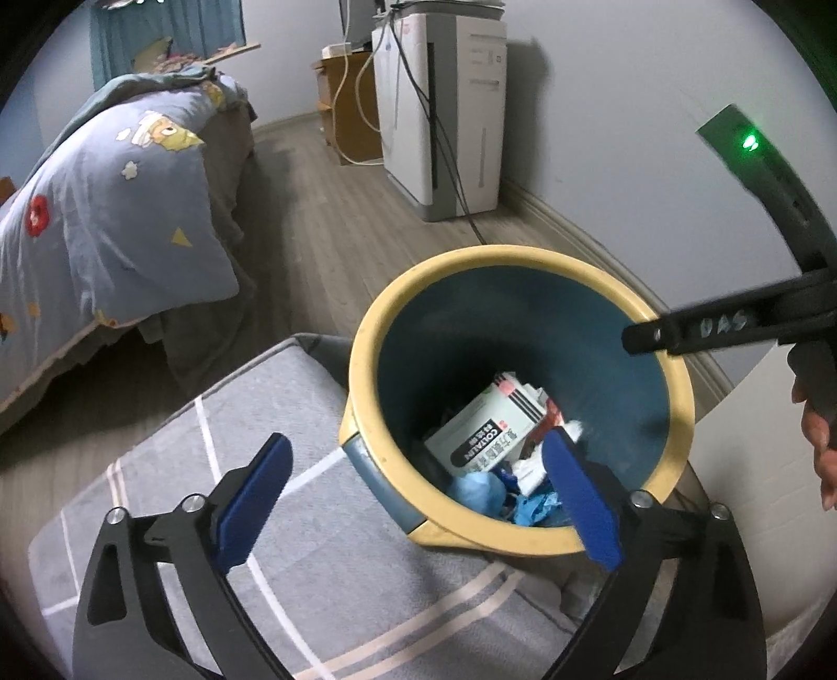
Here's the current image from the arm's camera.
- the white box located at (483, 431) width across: 7 cm
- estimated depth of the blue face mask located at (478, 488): 27 cm
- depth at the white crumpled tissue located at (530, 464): 33 cm
